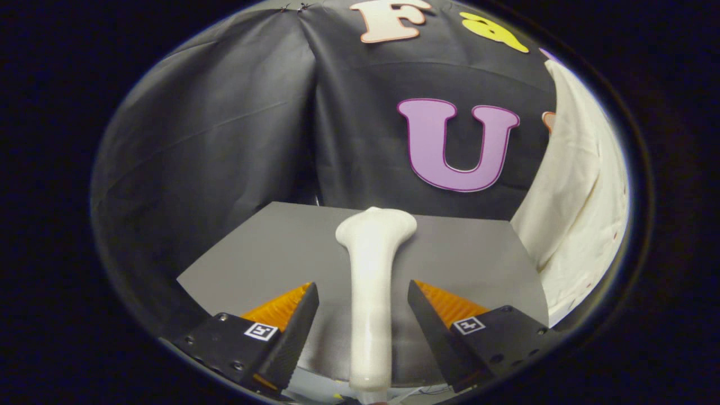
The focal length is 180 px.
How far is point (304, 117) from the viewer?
40.4 cm

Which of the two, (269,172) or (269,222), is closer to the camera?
(269,222)

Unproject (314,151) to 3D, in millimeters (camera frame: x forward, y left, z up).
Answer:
(479, 134, 188)

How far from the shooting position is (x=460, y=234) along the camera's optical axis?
252 mm

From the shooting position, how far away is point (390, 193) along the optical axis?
0.579m

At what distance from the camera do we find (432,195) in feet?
1.752

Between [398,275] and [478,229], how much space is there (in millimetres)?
167

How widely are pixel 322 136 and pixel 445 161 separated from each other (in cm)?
35.5

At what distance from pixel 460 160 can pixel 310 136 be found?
422 millimetres

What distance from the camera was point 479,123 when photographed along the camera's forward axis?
14.37 inches

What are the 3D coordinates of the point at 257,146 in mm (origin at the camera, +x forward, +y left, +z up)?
(371, 257, 177)

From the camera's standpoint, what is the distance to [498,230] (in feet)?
0.801

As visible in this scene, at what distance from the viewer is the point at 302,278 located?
0.188 meters

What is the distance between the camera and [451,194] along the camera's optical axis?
50.9 centimetres

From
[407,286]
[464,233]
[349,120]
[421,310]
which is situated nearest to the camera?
[421,310]

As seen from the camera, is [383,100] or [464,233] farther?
[383,100]

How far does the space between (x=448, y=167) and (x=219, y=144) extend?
614mm

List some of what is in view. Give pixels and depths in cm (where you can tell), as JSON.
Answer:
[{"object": "grey tabletop", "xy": [270, 253], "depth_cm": 23.0}, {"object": "white steamer", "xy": [371, 270]}]
